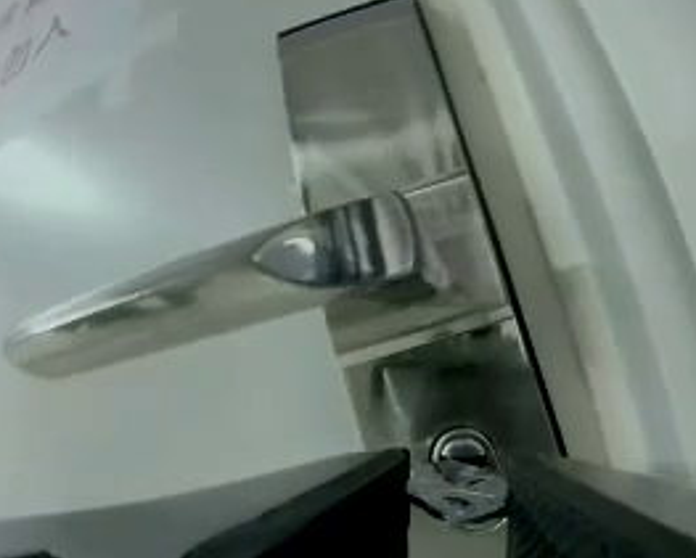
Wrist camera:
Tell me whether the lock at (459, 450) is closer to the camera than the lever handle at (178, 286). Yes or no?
No.
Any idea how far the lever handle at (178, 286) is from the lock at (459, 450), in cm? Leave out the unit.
10
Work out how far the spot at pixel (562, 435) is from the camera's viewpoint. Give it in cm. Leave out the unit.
12
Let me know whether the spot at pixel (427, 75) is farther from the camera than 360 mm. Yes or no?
No.
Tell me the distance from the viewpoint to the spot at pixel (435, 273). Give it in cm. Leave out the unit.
13
